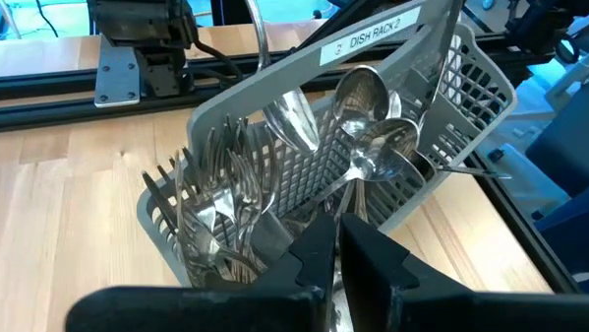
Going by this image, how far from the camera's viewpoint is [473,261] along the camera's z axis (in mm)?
338

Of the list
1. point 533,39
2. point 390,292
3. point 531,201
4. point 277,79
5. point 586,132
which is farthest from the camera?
point 531,201

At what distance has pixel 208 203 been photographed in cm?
15.0

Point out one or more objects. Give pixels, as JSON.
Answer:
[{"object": "bright silver strip", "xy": [337, 287]}]

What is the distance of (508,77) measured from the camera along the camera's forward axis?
1.830 ft

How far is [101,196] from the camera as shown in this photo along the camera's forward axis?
33.8 cm

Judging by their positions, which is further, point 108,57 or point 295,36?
point 295,36

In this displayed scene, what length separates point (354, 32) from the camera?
0.629 feet

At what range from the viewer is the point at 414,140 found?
20.8 cm

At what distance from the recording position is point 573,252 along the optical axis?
0.85m

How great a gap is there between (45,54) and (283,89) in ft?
1.46

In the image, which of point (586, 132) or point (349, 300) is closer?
point (349, 300)

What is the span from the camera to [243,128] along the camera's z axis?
0.523 ft

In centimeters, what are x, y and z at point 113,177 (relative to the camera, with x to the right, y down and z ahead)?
(-20.1, 1.3, 35.3)

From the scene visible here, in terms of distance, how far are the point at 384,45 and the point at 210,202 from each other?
0.43m

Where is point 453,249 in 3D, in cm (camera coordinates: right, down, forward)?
(17.5, 9.2, 34.5)

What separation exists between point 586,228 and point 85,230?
3.511 feet

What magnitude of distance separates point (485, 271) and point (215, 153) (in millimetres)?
323
